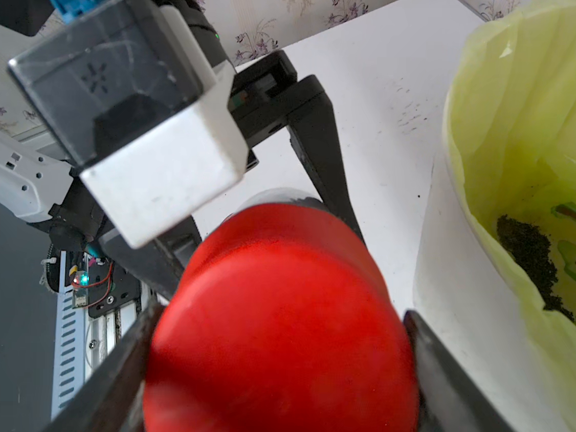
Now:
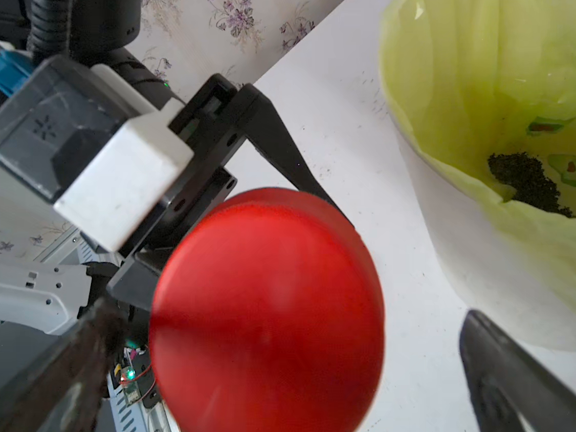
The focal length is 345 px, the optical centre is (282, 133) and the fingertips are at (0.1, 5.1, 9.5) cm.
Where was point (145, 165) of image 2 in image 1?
[203, 161]
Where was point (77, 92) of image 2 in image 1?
[148, 47]
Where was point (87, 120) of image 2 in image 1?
[151, 86]
